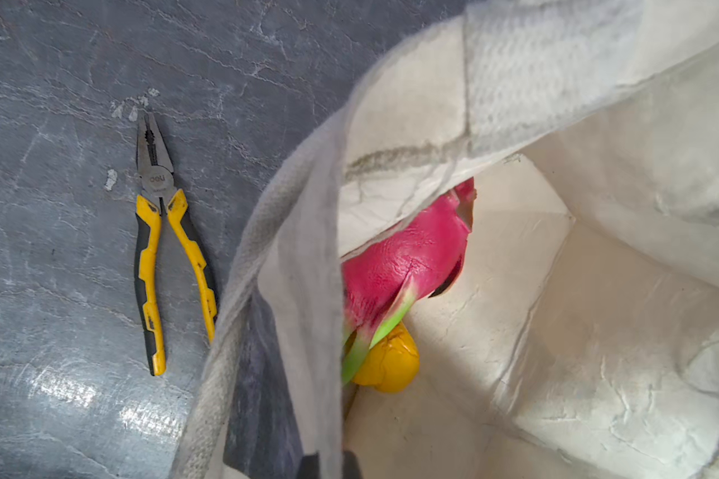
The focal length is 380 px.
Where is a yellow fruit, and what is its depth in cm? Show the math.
Pixel: (390, 365)
Edge pixels: (368, 385), (415, 343)
Apparent size = sqrt((415 - 368)**2 + (385 - 343)**2) = 63 px
Actual size ~ 4.8 cm
Distance = focal length * actual size / apparent size = 380 * 4.8 / 63 = 29.0 cm
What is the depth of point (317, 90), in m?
0.322
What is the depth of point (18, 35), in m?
0.248
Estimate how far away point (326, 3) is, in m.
0.320
